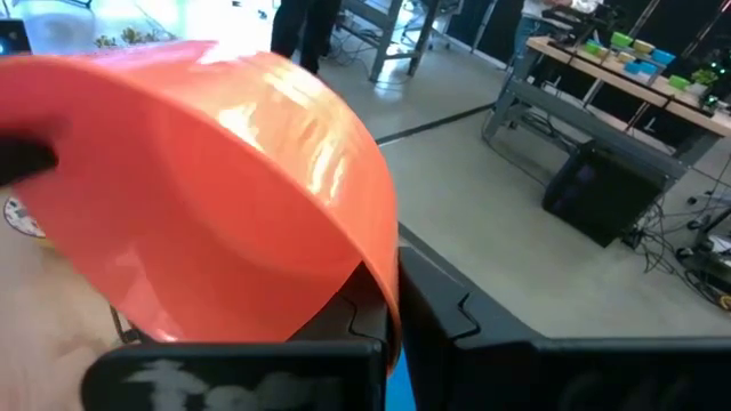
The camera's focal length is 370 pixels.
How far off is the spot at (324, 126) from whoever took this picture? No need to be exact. 0.09 m
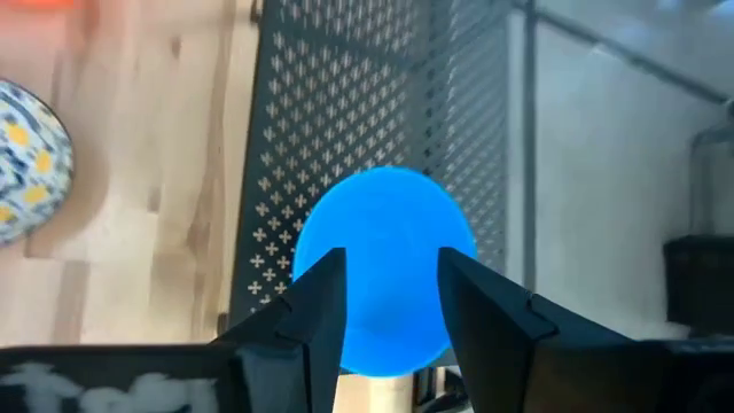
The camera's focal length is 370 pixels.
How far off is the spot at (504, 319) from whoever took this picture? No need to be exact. 0.07 m
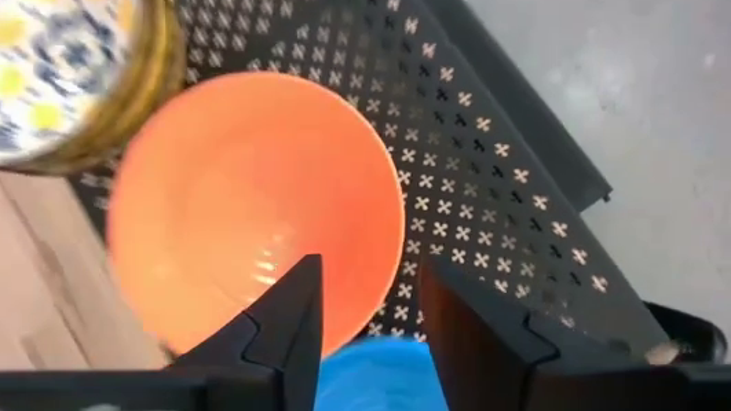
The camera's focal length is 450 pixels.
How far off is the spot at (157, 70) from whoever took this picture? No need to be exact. 0.18 m
